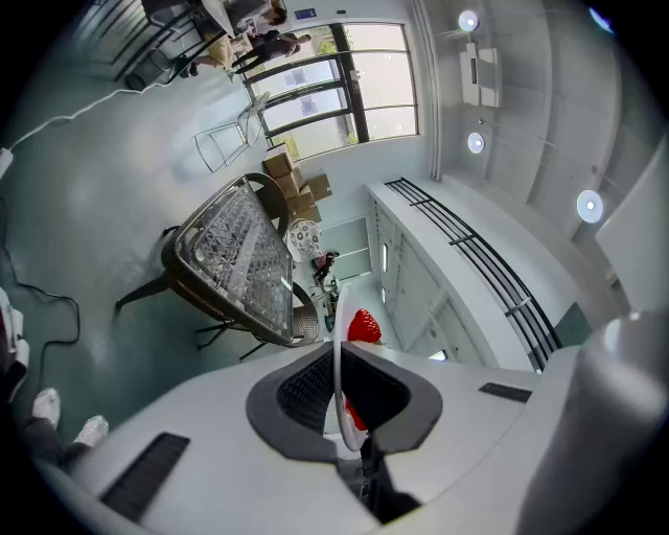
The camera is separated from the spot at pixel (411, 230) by 2.60 m.
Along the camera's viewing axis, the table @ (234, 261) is 0.46 m out.
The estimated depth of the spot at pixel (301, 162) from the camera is 3.48 m.
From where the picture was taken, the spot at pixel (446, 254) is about 2.10 m away.
